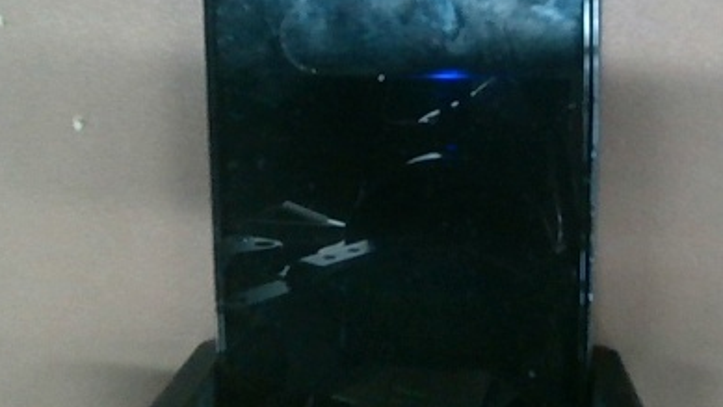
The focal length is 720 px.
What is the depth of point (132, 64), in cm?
13.5
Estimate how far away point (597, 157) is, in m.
0.13
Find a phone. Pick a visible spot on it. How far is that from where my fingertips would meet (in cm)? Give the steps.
Where the fingertips would meet: at (414, 376), depth ≈ 16.4 cm
Phone: at (402, 60), depth ≈ 12.5 cm
Forward = object depth - fingertip depth = 12.5 - 16.4 = -3.9 cm
Right of the fingertips ≈ 0.1 cm
Down from the fingertips ≈ -6.9 cm
Total distance = √(forward² + right² + down²) = √((-3.9)² + 0.1² + (-6.9)²) = 7.9 cm
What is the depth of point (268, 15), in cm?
12.4
